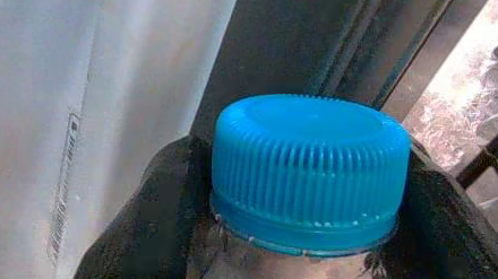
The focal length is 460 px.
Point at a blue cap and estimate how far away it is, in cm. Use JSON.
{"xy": [308, 159], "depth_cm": 6.4}
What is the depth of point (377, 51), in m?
0.092
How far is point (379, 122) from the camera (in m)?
0.078
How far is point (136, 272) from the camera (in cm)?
6.1
